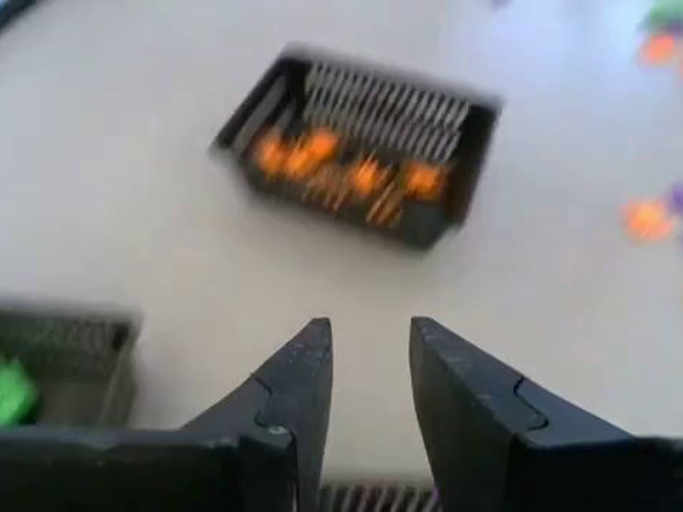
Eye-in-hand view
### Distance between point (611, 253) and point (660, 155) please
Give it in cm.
approx. 10.9 centimetres

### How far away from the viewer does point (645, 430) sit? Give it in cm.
approx. 24.8 centimetres

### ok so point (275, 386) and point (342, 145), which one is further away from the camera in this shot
point (342, 145)

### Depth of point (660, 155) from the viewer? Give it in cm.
approx. 35.7 centimetres

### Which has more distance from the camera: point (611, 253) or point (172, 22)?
point (172, 22)

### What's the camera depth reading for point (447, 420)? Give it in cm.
approx. 7.8 centimetres

